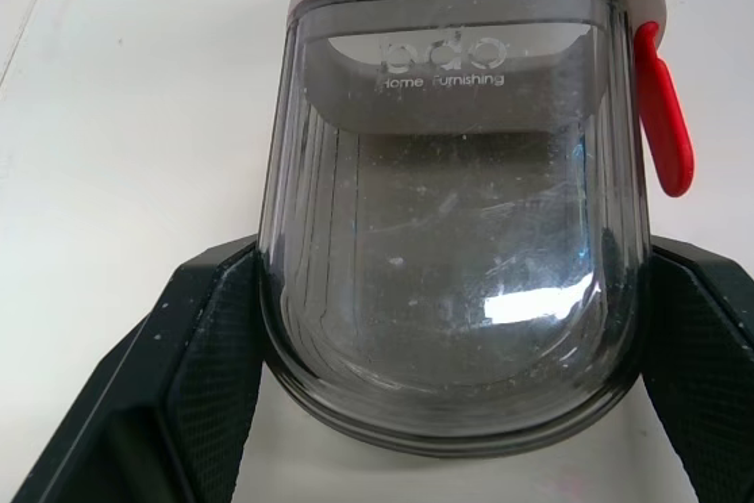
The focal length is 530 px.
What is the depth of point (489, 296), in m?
0.081
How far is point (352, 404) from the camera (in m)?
0.080
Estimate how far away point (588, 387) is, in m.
0.078
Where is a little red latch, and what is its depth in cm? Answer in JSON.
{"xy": [658, 106], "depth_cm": 9.7}
